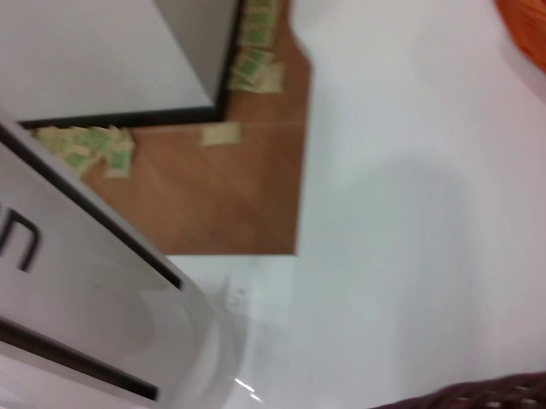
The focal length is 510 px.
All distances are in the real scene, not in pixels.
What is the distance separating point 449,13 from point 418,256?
20.7cm

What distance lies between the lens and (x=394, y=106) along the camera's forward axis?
376mm

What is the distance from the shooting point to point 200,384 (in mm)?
315

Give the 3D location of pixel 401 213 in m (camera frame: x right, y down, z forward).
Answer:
(0.079, 0.005, 0.334)

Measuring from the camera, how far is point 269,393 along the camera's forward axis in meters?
0.302

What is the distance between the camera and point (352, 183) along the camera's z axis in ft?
1.164

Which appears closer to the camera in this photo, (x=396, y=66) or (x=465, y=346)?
(x=465, y=346)

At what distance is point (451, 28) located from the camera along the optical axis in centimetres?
39.7

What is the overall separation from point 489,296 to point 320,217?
114mm

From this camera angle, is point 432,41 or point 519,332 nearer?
point 519,332

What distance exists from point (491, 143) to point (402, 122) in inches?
2.41

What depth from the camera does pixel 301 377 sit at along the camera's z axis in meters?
0.301

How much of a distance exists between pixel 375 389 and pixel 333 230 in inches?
4.04

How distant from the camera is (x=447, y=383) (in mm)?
280

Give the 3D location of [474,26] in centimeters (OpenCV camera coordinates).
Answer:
(14.7, -13.5, 39.2)

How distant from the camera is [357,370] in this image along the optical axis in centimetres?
29.5

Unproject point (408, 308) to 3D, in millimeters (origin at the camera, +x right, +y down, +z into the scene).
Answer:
(76, 60, 304)

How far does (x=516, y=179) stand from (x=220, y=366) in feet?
0.711

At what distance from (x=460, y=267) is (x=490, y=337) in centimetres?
4.3

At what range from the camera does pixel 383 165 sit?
1.164 ft
